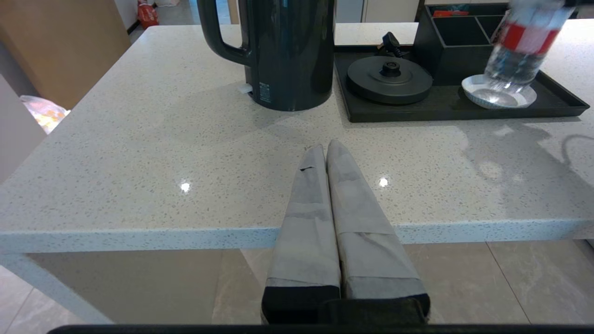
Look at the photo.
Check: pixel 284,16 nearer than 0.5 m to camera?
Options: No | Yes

Yes

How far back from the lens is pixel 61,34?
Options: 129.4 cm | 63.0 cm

129.4 cm

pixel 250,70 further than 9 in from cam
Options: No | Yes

Yes

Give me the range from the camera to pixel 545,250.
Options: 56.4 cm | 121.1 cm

121.1 cm

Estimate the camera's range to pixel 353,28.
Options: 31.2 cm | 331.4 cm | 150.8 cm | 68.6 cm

68.6 cm

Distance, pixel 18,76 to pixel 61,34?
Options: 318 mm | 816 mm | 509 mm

318 mm

